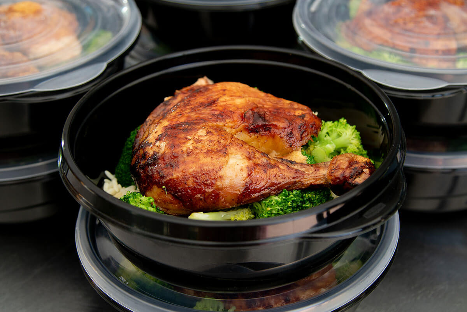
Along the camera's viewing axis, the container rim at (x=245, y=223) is 30 cm out.
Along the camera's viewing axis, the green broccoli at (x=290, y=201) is 35 cm out.
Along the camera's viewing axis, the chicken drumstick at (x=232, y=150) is 35 cm out.
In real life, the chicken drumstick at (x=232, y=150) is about 13 cm long.
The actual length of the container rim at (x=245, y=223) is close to 17 cm.
